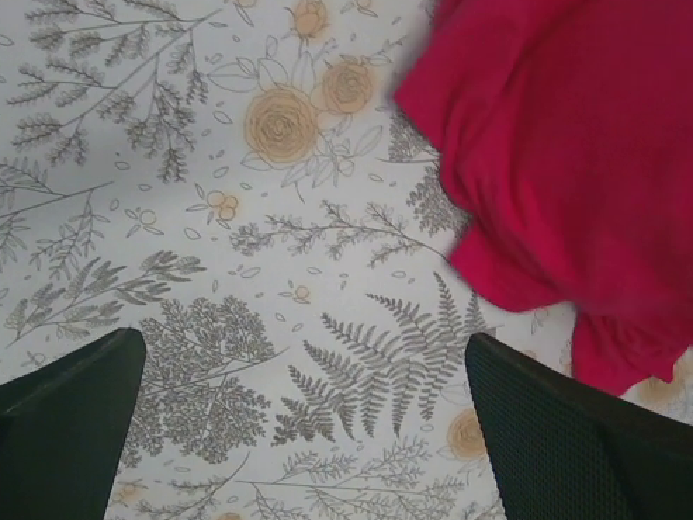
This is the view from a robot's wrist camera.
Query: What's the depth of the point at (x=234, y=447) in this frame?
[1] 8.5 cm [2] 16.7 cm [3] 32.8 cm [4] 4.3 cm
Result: 3
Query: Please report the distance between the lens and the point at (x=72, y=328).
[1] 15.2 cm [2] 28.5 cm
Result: 2
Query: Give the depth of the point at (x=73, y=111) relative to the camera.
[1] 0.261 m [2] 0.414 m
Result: 1
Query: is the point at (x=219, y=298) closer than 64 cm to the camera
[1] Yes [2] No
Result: 1
